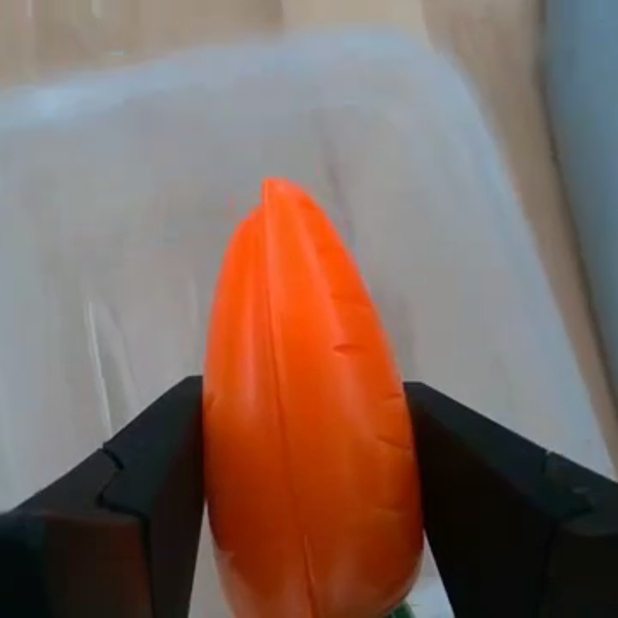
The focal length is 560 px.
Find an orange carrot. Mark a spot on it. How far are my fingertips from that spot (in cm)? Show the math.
Where the fingertips would meet: at (317, 411), depth ≈ 11.0 cm
Orange carrot: at (309, 442), depth ≈ 8.3 cm
Forward = object depth − fingertip depth = 8.3 − 11.0 = -2.7 cm
Right of the fingertips ≈ -0.4 cm
Down from the fingertips ≈ 0.0 cm
Distance = √(forward² + right² + down²) = √((-2.7)² + (-0.4)² + 0.0²) = 2.7 cm
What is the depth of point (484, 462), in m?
0.074
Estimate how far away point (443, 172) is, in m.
0.180
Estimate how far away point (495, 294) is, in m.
0.172
